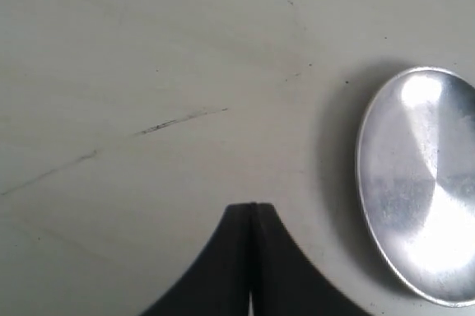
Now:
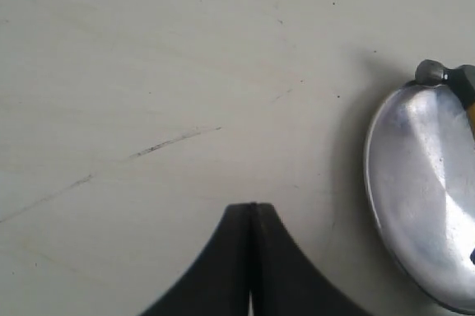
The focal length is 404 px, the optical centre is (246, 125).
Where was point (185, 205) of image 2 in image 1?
[186, 185]
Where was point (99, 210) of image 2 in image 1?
[102, 186]
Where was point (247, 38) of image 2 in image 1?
[256, 18]
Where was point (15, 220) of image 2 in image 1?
[18, 193]
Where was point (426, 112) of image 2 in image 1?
[423, 104]
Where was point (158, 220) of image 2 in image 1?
[159, 198]
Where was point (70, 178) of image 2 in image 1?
[74, 153]
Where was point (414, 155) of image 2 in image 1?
[407, 146]
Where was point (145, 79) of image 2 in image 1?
[152, 55]
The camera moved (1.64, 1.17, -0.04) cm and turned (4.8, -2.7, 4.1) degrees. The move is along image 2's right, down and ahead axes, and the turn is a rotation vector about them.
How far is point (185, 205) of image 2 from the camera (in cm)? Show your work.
Match in image 1: (186, 185)
Lens distortion: small
Corrected for the turn = (186, 185) rotated by (-4.8, 2.7, -4.1) degrees = (210, 223)
Parallax in x = 210 − 185 = 25 px
Pixels from centre = 210 − 246 = -36 px
Depth = (focal length × move right − pixels from centre × move ahead) ÷ parallax = (404 × 1.64 − (-36) × (-0.04)) ÷ 25 = (662.56 − 1.44) ÷ 25 = 661.12 ÷ 25 = 26.4 cm
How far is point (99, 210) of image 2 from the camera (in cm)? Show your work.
Match in image 1: (102, 186)
Lens distortion: small
Corrected for the turn = (102, 186) rotated by (-4.8, 2.7, -4.1) degrees = (127, 229)
Parallax in x = 127 − 99 = 28 px
Pixels from centre = 127 − 246 = -119 px
Depth = (focal length × move right − pixels from centre × move ahead) ÷ parallax = (404 × 1.64 − (-119) × (-0.04)) ÷ 28 = (662.56 − 4.76) ÷ 28 = 657.8 ÷ 28 = 23.5 cm
